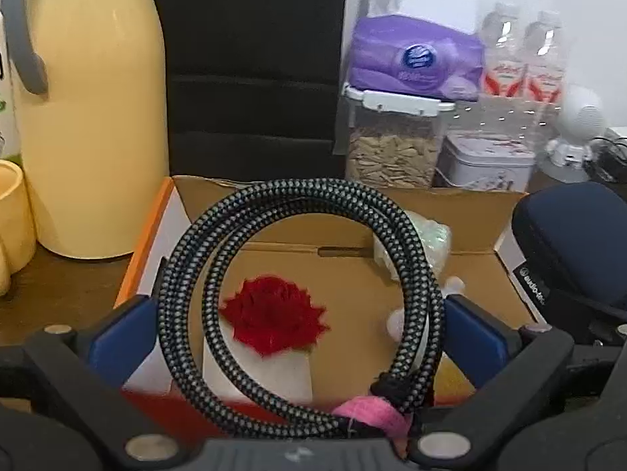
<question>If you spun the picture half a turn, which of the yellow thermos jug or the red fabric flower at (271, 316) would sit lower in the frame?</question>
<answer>The yellow thermos jug</answer>
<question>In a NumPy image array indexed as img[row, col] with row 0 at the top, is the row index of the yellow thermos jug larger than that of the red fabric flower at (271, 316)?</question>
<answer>No</answer>
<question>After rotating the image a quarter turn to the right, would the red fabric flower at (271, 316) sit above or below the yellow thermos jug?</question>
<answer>Below</answer>
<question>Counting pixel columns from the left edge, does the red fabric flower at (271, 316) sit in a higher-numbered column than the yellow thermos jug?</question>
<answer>Yes</answer>
